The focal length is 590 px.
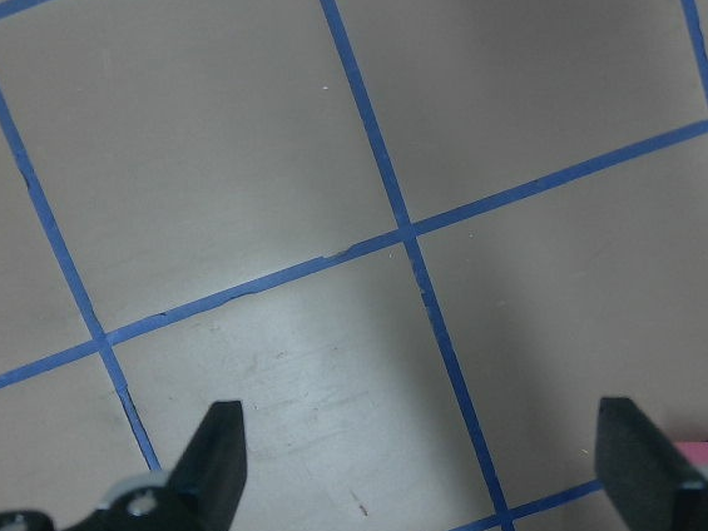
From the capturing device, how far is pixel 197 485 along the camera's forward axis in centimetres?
11.0

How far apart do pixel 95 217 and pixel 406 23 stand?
0.26 m

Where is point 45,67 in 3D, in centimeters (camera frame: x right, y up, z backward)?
(-21.3, 13.8, -41.4)

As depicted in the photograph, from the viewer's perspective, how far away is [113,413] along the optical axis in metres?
0.45

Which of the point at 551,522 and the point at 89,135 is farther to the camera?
the point at 551,522

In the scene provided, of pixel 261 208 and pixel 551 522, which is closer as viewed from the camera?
pixel 261 208

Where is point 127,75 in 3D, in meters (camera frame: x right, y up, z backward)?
(-0.157, 0.132, -0.414)

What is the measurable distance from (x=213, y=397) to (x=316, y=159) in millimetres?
194

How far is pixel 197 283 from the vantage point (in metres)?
0.43

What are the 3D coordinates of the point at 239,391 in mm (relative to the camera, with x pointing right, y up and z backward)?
(-86, -95, -445)

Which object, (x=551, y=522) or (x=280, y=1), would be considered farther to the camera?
(x=551, y=522)

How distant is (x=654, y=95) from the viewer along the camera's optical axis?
16.18 inches

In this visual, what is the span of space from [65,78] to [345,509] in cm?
37.6

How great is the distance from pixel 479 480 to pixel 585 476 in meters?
0.08

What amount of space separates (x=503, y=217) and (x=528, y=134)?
0.06 metres

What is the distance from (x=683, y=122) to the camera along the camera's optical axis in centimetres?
41.3

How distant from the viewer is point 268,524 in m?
0.46

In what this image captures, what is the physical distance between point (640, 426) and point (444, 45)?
1.127ft

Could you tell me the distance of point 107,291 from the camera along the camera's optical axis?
17.13 inches

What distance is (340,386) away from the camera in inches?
17.45

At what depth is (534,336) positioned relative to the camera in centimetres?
43.6
